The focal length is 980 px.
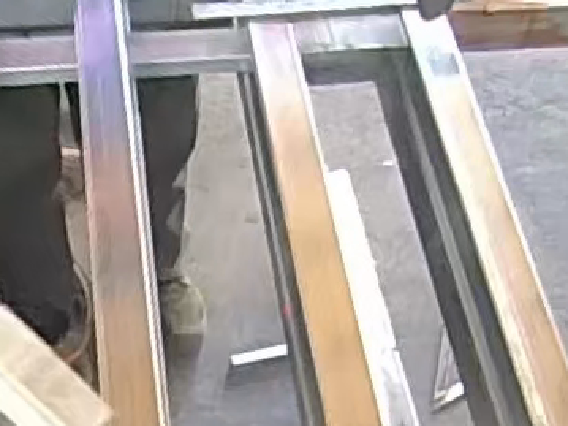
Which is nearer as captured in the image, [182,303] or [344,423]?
[344,423]

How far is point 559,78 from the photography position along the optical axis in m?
2.280

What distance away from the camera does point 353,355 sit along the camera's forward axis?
26.94 inches

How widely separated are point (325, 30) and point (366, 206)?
115.2cm

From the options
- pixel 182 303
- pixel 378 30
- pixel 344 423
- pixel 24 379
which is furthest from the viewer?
pixel 182 303

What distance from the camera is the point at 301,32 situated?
0.898m

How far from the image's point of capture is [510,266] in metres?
0.745

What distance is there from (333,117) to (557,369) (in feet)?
4.759

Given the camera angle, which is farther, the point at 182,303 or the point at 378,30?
the point at 182,303

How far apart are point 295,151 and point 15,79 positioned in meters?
0.286

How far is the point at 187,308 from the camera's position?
1763 millimetres

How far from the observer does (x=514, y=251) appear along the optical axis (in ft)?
2.488

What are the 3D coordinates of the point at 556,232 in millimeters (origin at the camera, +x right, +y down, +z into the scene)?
(564, 40, 2044)

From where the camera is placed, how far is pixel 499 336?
0.709 meters

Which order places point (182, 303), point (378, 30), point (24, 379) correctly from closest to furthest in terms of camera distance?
1. point (24, 379)
2. point (378, 30)
3. point (182, 303)

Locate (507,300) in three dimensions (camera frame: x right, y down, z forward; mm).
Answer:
(163, 64, 715)

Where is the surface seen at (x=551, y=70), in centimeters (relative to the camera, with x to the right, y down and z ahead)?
(61.1, -32.2, 229.0)

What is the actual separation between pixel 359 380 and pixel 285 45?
12.73 inches

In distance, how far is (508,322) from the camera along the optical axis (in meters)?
0.703

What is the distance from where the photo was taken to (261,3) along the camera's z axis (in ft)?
2.958

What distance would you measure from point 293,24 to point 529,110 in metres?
1.451

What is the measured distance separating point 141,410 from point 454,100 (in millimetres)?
389
